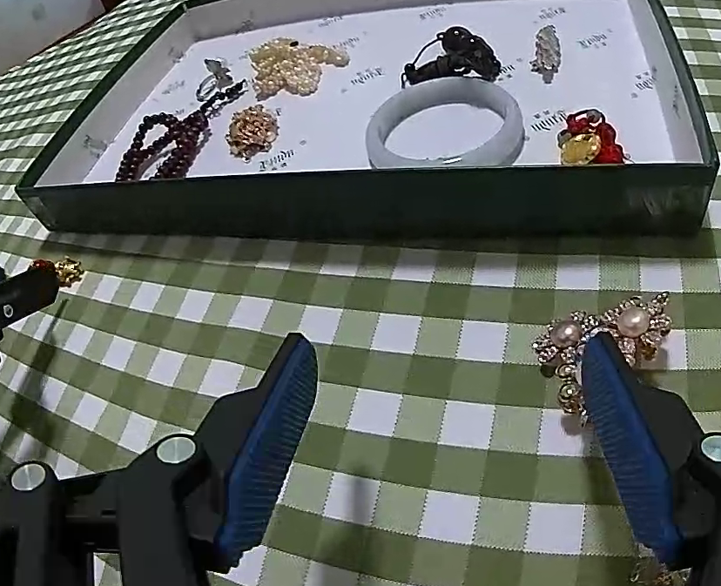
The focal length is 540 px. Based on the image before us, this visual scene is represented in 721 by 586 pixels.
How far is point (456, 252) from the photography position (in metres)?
0.191

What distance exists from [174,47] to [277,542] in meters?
0.351

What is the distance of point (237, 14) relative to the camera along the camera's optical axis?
35.8cm

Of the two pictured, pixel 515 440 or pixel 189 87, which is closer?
pixel 515 440

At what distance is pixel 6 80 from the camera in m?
0.526

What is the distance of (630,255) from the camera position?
168mm

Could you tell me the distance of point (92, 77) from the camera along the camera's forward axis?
0.412 m

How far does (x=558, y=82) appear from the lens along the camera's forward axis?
231 millimetres

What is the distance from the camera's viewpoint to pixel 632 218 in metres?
0.163

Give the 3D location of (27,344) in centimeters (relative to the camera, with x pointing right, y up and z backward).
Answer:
(-16.6, -3.1, -22.9)

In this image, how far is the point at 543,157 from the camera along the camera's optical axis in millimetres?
205

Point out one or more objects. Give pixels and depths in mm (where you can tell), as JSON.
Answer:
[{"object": "pale bangle", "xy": [447, 125]}, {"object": "green tray", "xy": [364, 202], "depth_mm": 188}, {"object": "pearl brooch", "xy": [612, 328]}]

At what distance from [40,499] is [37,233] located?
26.9cm

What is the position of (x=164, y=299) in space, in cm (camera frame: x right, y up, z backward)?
(-8.4, -0.5, -22.0)

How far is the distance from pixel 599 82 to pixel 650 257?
10.8 cm

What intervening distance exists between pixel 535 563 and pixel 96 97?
33.9 centimetres

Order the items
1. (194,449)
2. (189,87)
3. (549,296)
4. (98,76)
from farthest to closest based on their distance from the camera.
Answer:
(98,76), (189,87), (549,296), (194,449)
